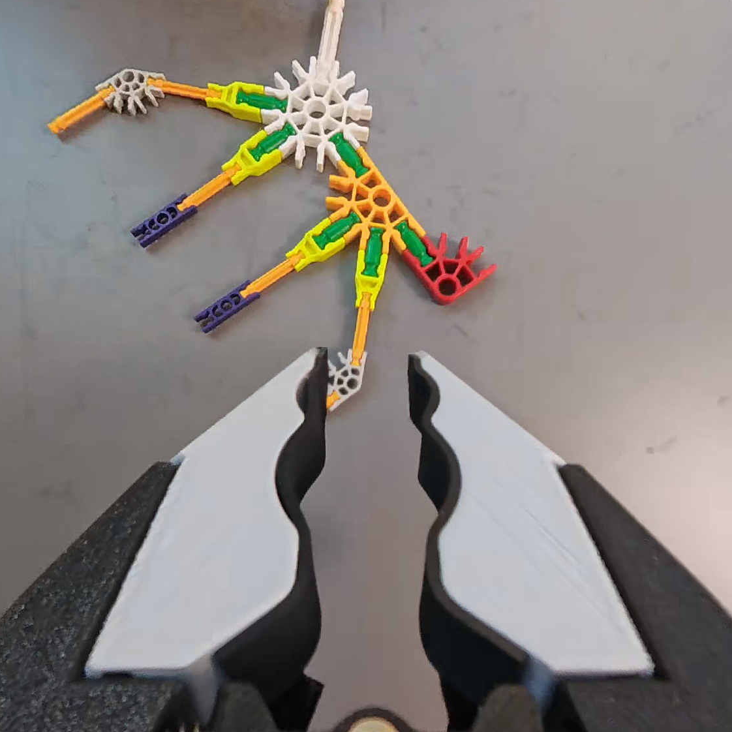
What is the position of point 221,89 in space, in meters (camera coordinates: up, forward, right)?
(0.094, 0.192, -0.050)

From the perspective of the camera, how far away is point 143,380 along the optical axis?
7.03 inches

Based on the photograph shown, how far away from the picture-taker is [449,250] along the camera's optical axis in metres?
0.192

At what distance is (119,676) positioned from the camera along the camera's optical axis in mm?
60

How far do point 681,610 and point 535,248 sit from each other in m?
0.149

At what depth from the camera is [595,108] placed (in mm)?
204

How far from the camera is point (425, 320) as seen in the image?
7.39 inches

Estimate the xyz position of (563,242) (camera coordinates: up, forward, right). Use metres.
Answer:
(0.043, 0.195, 0.072)

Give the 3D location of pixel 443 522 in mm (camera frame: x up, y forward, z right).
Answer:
(-26, 82, 12)

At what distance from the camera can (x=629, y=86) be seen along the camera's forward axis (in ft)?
0.675

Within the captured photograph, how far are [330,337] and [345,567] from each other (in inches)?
3.11

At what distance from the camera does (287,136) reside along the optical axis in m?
0.192

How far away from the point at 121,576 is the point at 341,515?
10.9 centimetres

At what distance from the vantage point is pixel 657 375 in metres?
0.189

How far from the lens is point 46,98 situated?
19.2 cm
